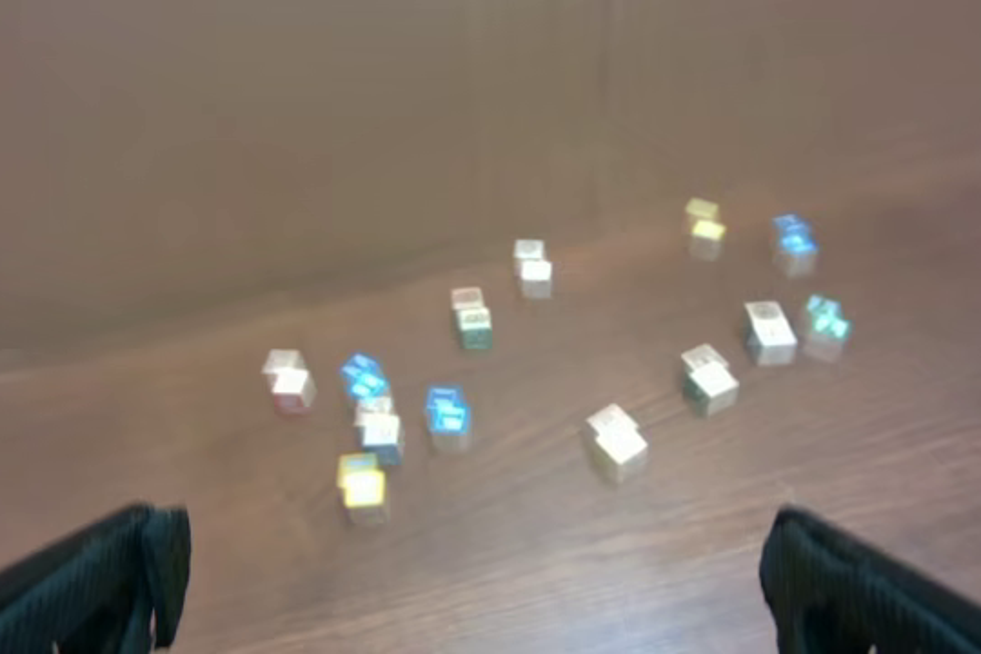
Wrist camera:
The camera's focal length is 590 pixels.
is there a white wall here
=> No.
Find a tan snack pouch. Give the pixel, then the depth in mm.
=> I don't see any tan snack pouch in this image.
